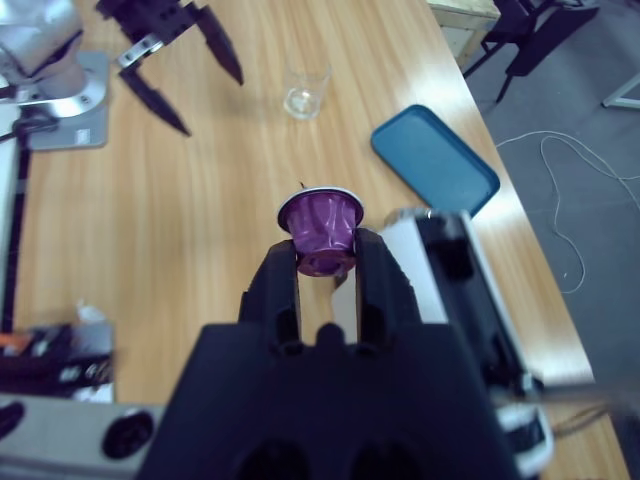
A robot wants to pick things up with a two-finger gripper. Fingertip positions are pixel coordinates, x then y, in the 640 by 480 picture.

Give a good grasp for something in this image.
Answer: [[280, 76], [330, 89]]

